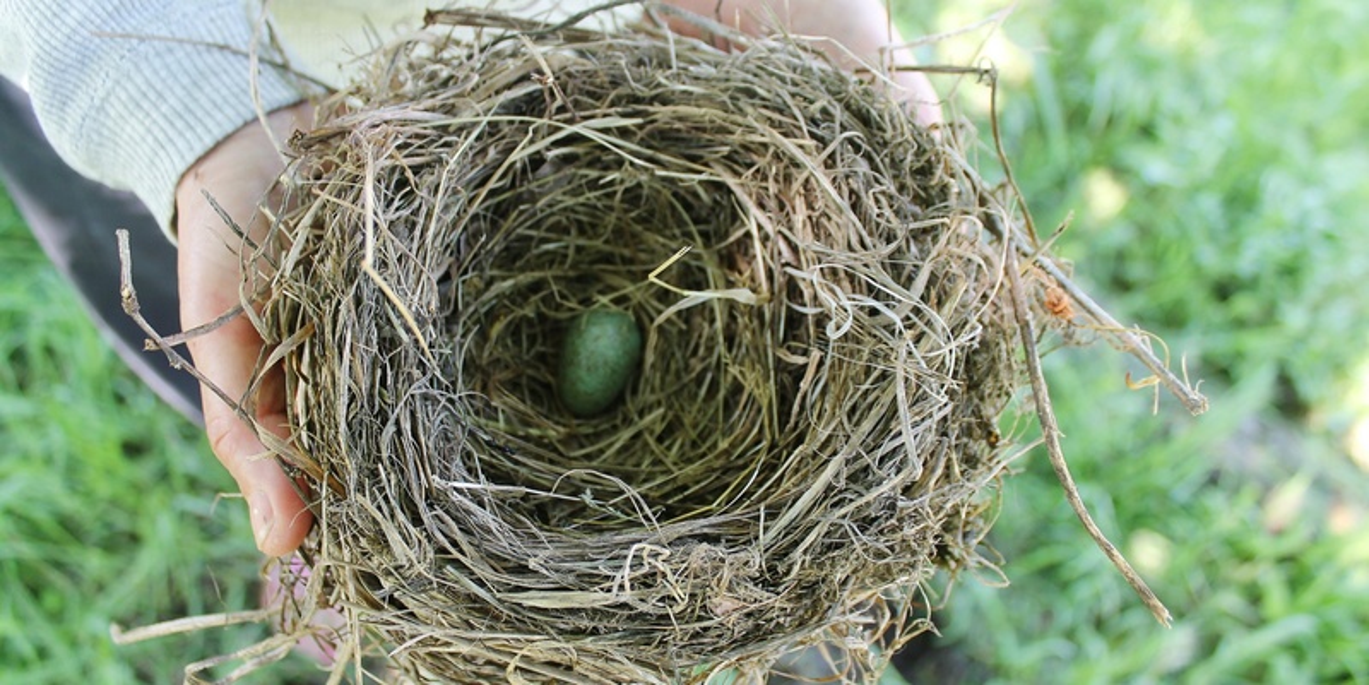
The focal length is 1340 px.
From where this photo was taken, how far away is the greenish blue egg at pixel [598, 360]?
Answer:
That's 341 millimeters.
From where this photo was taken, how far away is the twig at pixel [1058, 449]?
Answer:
That's 280 millimeters.
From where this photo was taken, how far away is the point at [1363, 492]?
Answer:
That's 469 millimeters.
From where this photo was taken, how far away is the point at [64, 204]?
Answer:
That's 372 millimeters.
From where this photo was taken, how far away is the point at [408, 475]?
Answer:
That's 276 millimeters.
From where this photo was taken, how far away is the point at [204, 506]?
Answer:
That's 444 millimeters.
